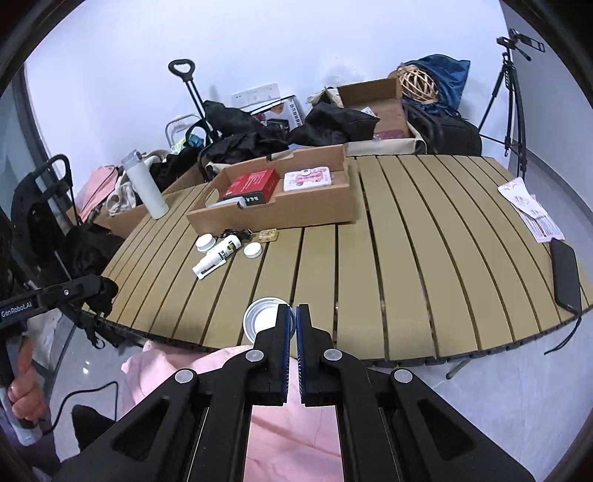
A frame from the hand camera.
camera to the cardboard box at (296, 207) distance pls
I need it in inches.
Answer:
About 14.5 inches.
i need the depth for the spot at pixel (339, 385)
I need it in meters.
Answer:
0.066 meters, roughly.
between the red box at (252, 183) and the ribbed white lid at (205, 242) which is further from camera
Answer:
The red box sits farther back.
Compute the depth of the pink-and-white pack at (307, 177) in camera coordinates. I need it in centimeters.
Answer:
49.1 centimeters from the camera.
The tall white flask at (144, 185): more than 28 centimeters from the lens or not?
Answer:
yes
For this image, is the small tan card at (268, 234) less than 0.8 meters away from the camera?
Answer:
yes
